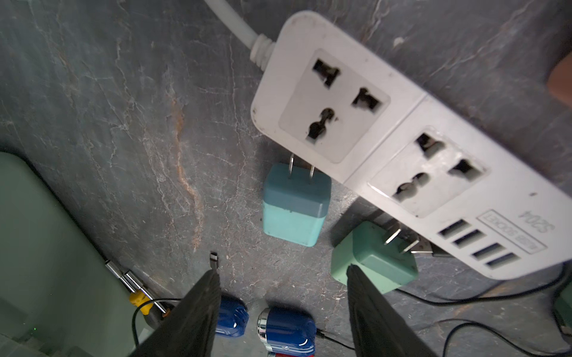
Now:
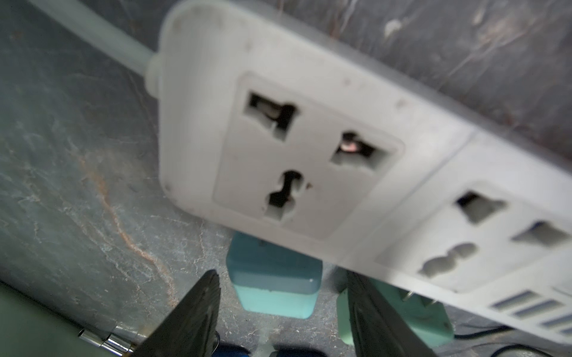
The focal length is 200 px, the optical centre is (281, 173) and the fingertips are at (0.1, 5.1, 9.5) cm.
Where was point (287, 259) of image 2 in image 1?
[306, 189]
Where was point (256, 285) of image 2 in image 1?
[281, 205]
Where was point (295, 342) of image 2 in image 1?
[289, 299]
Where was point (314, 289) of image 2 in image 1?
[322, 213]
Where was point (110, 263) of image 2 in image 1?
[158, 194]
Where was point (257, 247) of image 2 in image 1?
[286, 179]
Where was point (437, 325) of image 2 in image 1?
[407, 266]
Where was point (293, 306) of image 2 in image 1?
[303, 230]
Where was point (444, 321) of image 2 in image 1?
[412, 265]
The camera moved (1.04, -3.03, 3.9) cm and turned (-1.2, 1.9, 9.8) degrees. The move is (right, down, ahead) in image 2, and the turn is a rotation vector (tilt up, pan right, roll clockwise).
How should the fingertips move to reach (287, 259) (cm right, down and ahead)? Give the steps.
Same point in image 1: (306, 189)
Lens distortion: small
Corrected for the turn = (306, 189) rotated by (1.2, -1.9, -9.8) degrees = (301, 181)
Parallax in y = 181 - 259 = -78 px
Pixels from centre = 181 - 173 = 8 px
Depth = (focal length * move down - pixels from centre * move ahead) / parallax = (200 * (-3.03) - 8 * 3.9) / (-78) = (-606 - 31.2) / (-78) = -637.2 / (-78) = 8.2 cm
Right of the camera: about 0.3 cm
Down from the camera: about 3.3 cm
From the fingertips = (right, down, depth) - fingertips = (0.3, 3.3, 8.2) - (0.1, 5.1, 9.5) = (0.2, -1.8, -1.3) cm
Between the fingers? no
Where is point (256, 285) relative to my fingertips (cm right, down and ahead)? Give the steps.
Same point in image 1: (281, 205)
Lens distortion: small
Corrected for the turn = (281, 205) rotated by (1.2, -1.9, -9.8) degrees = (279, 201)
Parallax in y = 201 - 285 = -84 px
Pixels from centre = 201 - 173 = 28 px
Depth = (focal length * move down - pixels from centre * move ahead) / parallax = (200 * (-3.03) - 28 * 3.9) / (-84) = (-606 - 109.2) / (-84) = -715.2 / (-84) = 8.5 cm
Right of the camera: about -1.1 cm
Down from the camera: about 4.5 cm
From the fingertips = (right, down, depth) - fingertips = (-1.1, 4.5, 8.5) - (0.1, 5.1, 9.5) = (-1.2, -0.6, -1.0) cm
Between the fingers? yes
